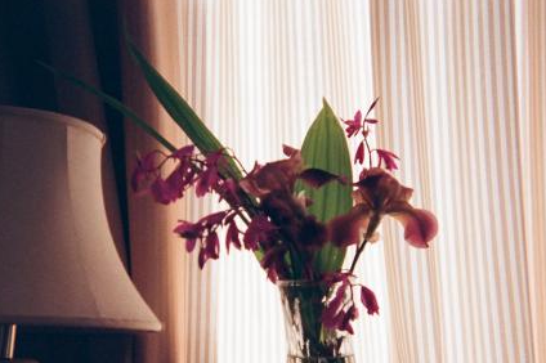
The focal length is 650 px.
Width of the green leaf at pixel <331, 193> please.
2.6 in
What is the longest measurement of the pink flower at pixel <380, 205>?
3.9 in
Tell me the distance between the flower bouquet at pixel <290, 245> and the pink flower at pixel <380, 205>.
4.5 in
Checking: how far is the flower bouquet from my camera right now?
27.4 in
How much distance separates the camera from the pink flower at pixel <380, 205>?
24.9 in
